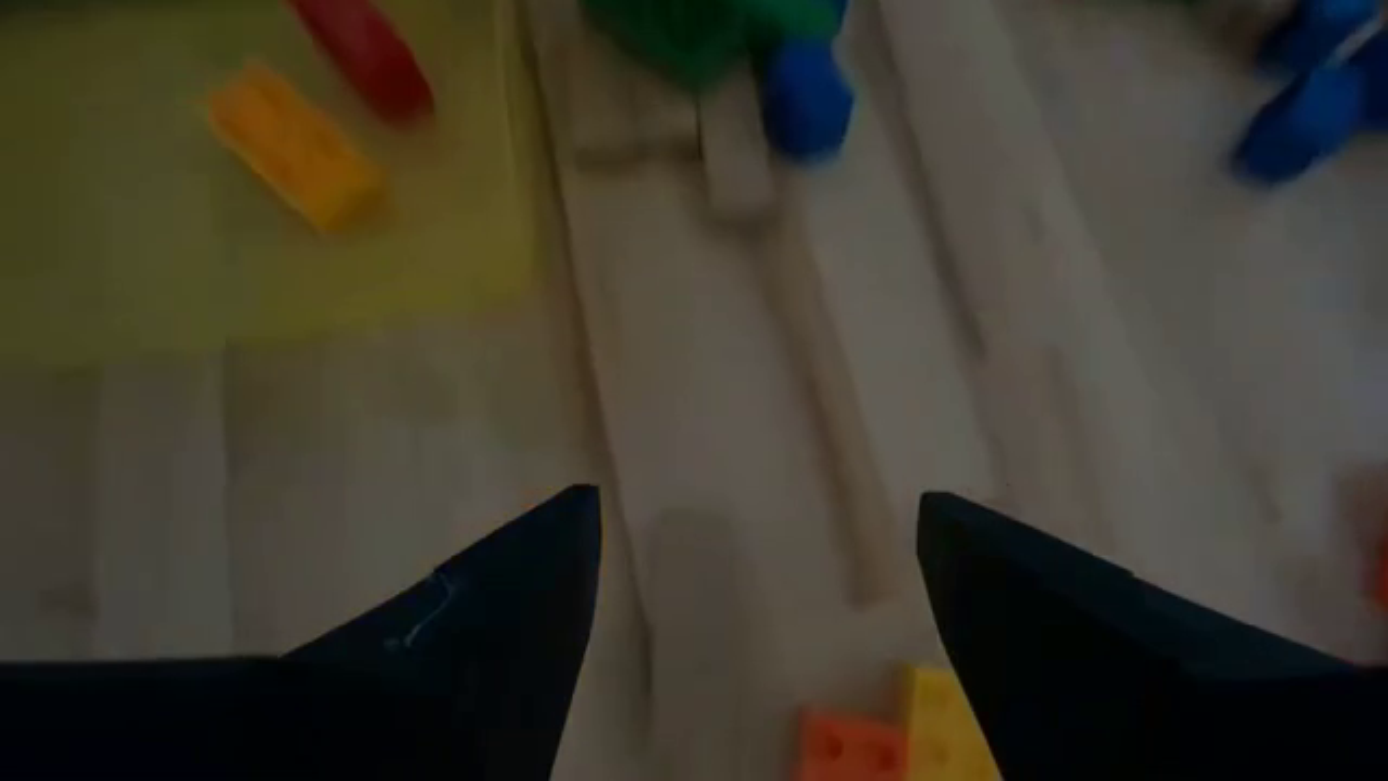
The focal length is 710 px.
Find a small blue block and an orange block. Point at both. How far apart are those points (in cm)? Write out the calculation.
Small blue block: at (1304, 126), depth ≈ 26.5 cm
Orange block: at (276, 131), depth ≈ 26.8 cm
Difference across the image ≈ 39.1 cm
Depth difference = 26.8 - 26.5 = 0.3 cm
Distance = sqrt(difference across the image^2 + depth difference^2) = sqrt(39.1^2 + 0.3^2) = 39.1 cm
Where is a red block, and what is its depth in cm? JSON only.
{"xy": [382, 61], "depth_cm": 27.4}
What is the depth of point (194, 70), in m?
0.298
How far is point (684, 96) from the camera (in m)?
0.287
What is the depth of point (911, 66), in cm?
30.8
